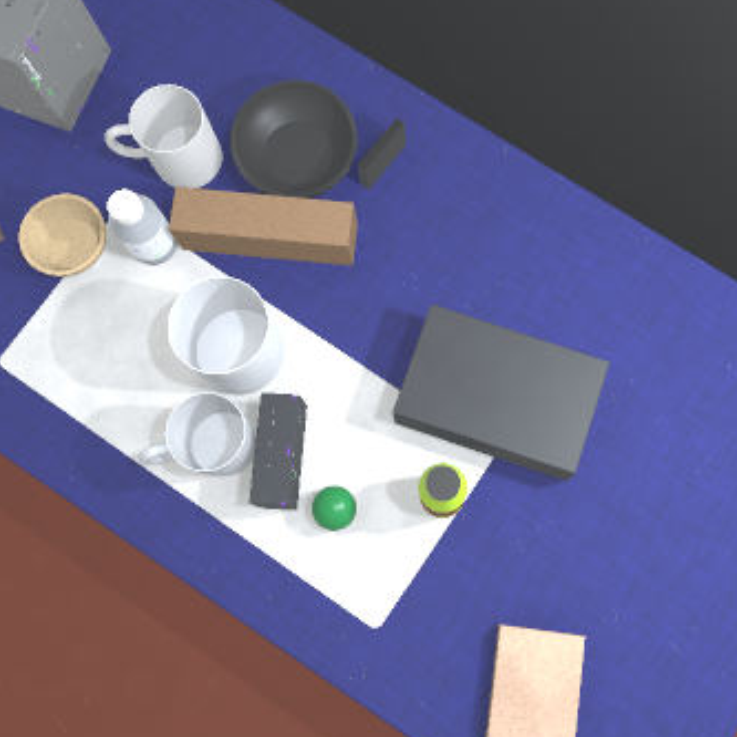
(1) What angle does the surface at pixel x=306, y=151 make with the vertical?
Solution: 90 degrees
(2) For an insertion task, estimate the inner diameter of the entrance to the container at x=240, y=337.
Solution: 89 millimetres
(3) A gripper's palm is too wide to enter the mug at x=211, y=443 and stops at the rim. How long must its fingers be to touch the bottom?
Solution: 71 millimetres
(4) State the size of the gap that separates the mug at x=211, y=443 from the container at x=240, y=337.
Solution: 13 millimetres
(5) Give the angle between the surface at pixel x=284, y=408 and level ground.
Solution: 1 degree
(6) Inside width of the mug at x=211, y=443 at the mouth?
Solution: 70 millimetres
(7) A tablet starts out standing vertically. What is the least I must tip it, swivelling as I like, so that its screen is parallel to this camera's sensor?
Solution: 76 degrees
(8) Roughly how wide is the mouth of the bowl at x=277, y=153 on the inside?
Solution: 124 millimetres
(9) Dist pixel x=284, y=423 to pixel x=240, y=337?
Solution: 121 millimetres
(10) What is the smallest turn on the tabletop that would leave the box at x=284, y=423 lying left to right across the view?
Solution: 85 degrees
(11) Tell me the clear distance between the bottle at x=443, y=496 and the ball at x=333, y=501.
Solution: 61 millimetres
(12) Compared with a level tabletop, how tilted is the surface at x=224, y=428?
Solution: 0 degrees
